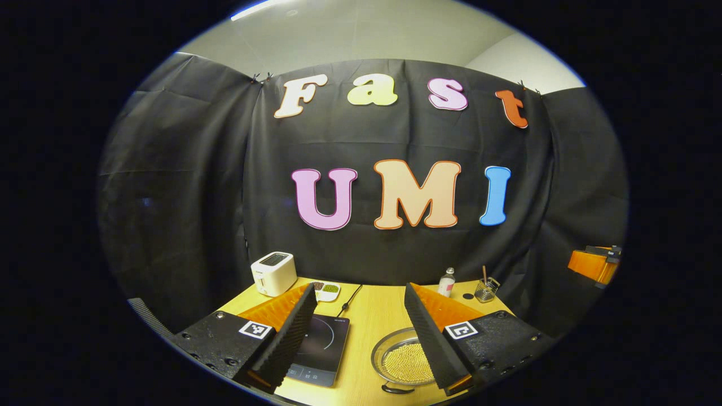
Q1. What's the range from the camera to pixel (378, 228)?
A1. 71.1 cm

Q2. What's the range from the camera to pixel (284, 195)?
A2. 79.0 cm

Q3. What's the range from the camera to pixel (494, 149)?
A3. 56.2 cm

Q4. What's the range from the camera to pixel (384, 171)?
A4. 64.7 cm

